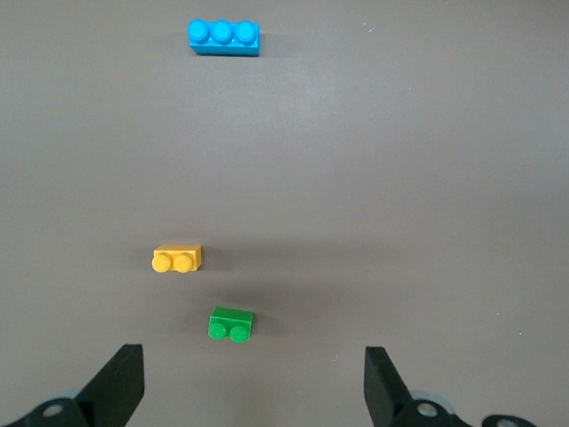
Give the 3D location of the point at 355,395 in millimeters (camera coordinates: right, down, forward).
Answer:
(118, 303, 624)

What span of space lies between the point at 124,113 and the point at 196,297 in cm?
30.2

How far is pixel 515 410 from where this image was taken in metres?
0.631

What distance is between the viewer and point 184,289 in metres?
0.593

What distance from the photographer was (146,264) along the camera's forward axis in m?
0.586

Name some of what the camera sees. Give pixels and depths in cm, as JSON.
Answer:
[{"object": "green two-stud brick", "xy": [230, 324], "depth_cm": 55.2}, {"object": "blue three-stud brick", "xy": [224, 37], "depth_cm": 48.6}, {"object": "yellow block", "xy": [177, 258], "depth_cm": 52.6}]

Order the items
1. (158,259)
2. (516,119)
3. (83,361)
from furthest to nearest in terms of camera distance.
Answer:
1. (83,361)
2. (516,119)
3. (158,259)

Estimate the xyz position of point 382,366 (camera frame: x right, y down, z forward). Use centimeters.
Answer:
(3.4, 5.4, 13.1)

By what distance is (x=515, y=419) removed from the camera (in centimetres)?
10.9

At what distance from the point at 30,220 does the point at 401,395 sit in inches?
24.81

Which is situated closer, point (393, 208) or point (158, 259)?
point (158, 259)

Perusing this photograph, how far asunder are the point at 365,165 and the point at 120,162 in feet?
1.215

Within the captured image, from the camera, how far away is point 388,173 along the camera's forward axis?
0.571 metres

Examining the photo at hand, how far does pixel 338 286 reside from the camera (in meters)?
0.596

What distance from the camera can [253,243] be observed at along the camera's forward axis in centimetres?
58.4

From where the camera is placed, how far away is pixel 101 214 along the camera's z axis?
0.573m

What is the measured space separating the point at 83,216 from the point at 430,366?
605 mm

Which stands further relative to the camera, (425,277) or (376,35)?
(425,277)
